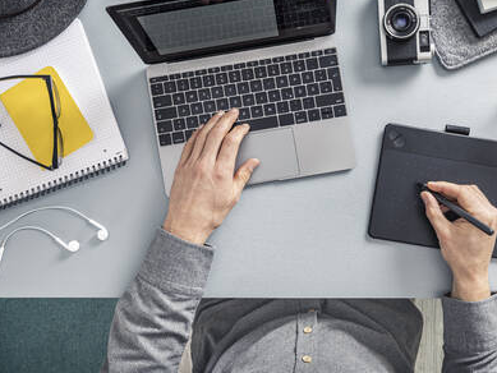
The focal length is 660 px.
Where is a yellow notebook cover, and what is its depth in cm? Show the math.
Pixel: (41, 118)
Edges: (15, 84), (76, 150)
Apparent span = √((76 - 15)² + (150 - 84)²) = 90 px
Real span ≈ 12.6 cm
Distance = focal length · real span / apparent span = 660 · 12.6 / 90 = 92.4 cm
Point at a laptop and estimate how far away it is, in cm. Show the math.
Pixel: (248, 70)
Edges: (110, 7), (348, 119)
Apparent span = √((348 - 110)² + (119 - 7)²) = 263 px
Real span ≈ 37.2 cm
Distance = focal length · real span / apparent span = 660 · 37.2 / 263 = 93.4 cm
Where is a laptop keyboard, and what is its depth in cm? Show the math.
Pixel: (249, 95)
Edges: (155, 107), (339, 82)
Apparent span = √((339 - 155)² + (107 - 82)²) = 186 px
Real span ≈ 26.3 cm
Distance = focal length · real span / apparent span = 660 · 26.3 / 186 = 93.3 cm
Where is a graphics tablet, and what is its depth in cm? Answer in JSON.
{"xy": [445, 166], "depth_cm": 92.8}
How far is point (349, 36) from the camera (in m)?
0.947
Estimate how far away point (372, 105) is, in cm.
94.3
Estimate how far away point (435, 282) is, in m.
0.930
